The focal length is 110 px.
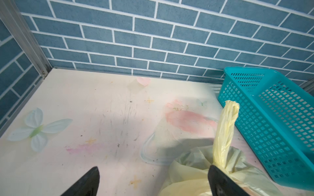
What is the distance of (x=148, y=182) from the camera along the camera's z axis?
0.23 m

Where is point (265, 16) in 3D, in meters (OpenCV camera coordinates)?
(0.341, -0.257, 0.335)

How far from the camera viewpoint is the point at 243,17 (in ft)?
1.09

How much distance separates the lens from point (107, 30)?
0.33 m

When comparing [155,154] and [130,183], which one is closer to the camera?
[130,183]

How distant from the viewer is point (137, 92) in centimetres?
38.0

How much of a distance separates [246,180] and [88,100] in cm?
40.1

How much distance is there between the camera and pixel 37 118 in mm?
269

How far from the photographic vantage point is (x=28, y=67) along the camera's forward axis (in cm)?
35.5

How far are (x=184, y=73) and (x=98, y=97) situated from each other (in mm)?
352

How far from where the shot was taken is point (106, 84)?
373 millimetres

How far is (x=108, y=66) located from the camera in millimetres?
419

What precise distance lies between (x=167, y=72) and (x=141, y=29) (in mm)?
183

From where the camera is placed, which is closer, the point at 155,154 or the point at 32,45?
the point at 155,154

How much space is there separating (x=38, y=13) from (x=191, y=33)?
0.42 metres

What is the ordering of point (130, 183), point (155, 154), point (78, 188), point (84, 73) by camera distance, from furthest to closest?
point (84, 73) > point (155, 154) > point (130, 183) > point (78, 188)

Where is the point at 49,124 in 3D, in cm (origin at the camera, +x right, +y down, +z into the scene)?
(-25.1, 4.0, 26.6)
